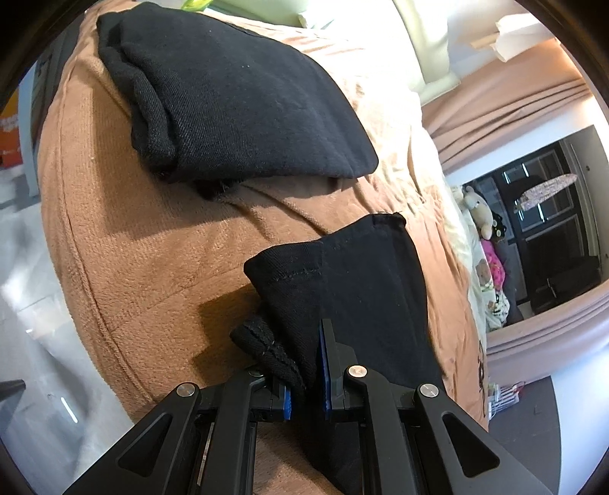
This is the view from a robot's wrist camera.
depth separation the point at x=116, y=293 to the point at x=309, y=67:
161 mm
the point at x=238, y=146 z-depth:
102 mm
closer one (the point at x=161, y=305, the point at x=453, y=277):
The point at x=161, y=305
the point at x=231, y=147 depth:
99 mm
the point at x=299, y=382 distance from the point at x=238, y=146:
110 mm
